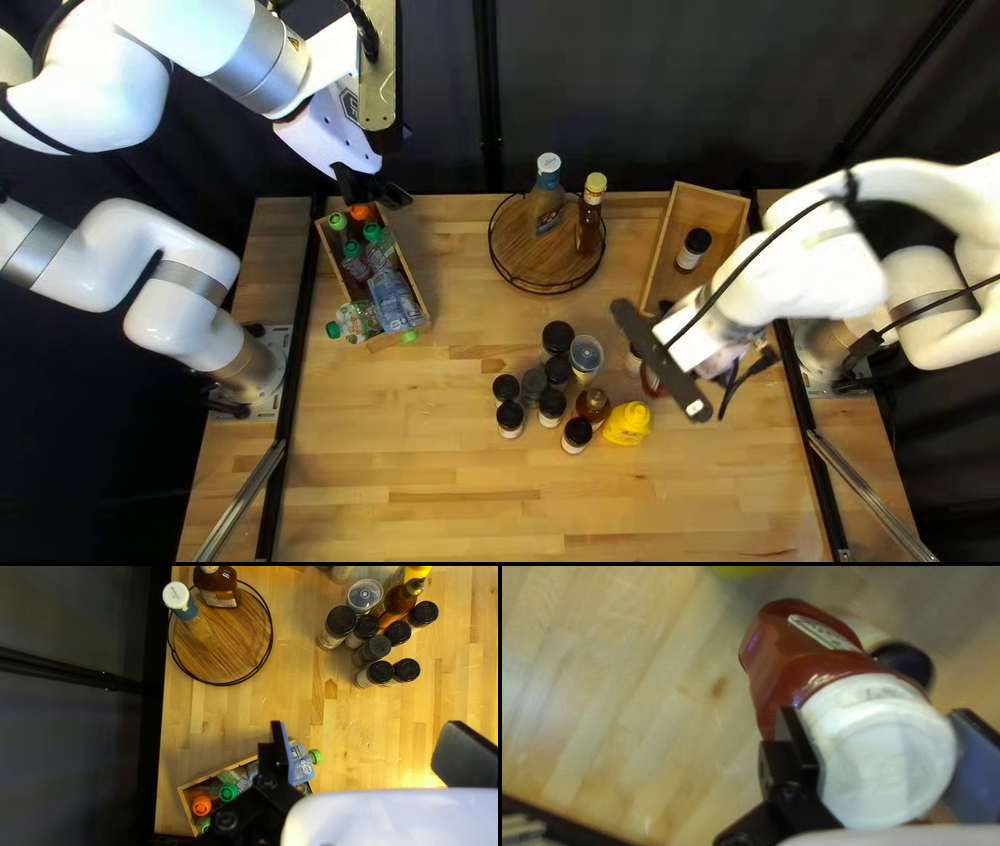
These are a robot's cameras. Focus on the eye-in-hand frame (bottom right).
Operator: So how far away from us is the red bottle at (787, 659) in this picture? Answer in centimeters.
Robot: The distance from the camera to the red bottle at (787, 659) is 19.6 cm.
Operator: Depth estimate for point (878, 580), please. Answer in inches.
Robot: The distance between the lens and point (878, 580) is 14.0 in.
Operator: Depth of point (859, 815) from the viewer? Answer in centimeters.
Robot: Point (859, 815) has a depth from the camera of 15.8 cm.
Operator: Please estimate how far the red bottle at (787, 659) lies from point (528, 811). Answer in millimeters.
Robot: A string stretched from the red bottle at (787, 659) to point (528, 811) would measure 324 mm.
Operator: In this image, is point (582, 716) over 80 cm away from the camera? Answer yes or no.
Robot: No.
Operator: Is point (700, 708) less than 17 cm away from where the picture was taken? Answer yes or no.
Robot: No.
